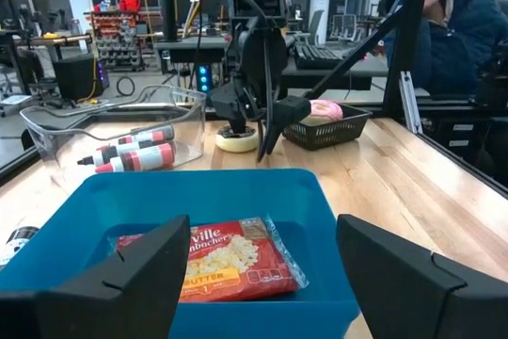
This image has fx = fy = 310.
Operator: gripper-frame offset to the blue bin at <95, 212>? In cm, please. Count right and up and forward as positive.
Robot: [-17, -11, 21]
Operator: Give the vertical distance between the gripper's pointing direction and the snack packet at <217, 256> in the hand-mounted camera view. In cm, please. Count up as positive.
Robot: -12
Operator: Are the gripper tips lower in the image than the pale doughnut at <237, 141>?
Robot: yes
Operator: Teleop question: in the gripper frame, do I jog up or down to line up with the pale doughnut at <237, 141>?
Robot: down
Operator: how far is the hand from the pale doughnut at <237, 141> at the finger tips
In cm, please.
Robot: 44
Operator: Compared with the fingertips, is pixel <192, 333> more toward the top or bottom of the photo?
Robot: bottom
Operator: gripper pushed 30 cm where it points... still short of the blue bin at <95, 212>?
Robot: no
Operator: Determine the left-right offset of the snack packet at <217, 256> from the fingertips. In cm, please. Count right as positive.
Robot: -3
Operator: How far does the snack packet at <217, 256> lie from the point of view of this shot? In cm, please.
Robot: 29
